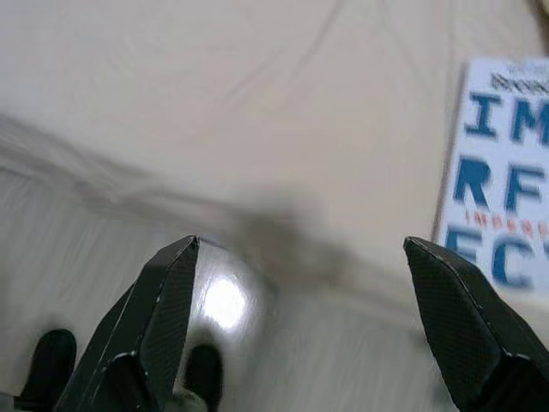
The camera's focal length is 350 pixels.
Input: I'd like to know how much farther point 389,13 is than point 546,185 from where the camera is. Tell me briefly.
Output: Close to 7.5 cm.
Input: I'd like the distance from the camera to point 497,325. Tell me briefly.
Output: 7.1 cm from the camera.
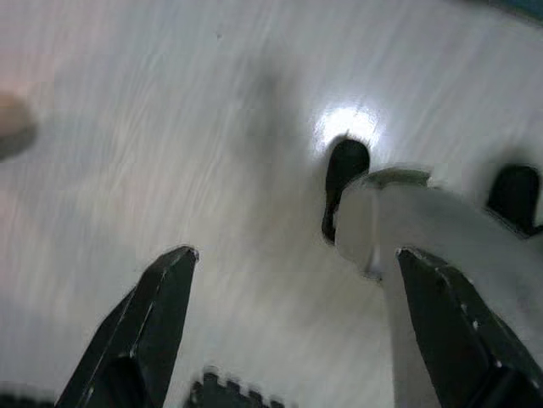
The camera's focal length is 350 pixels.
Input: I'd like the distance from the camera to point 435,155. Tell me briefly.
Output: 58.2 cm from the camera.
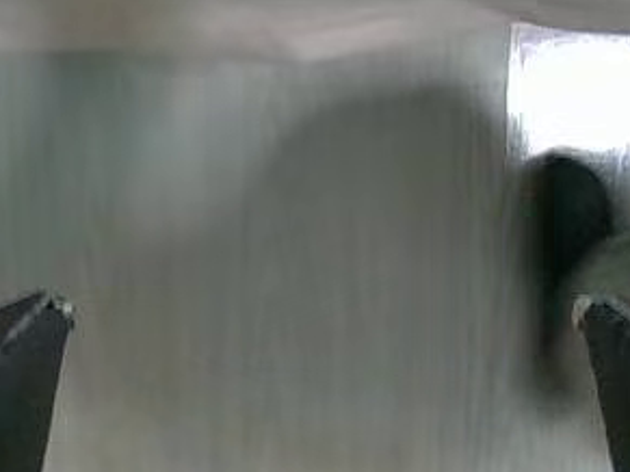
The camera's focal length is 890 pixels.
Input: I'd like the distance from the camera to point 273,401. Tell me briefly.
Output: 63.3 cm from the camera.
